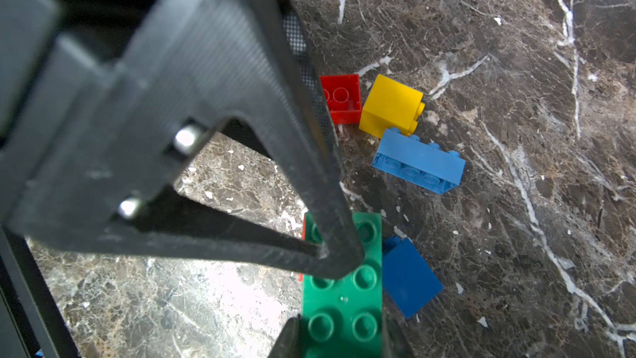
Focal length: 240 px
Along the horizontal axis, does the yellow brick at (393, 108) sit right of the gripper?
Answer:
Yes
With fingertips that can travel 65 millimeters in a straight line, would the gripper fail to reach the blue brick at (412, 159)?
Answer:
Yes
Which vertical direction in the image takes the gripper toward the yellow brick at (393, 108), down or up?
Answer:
up
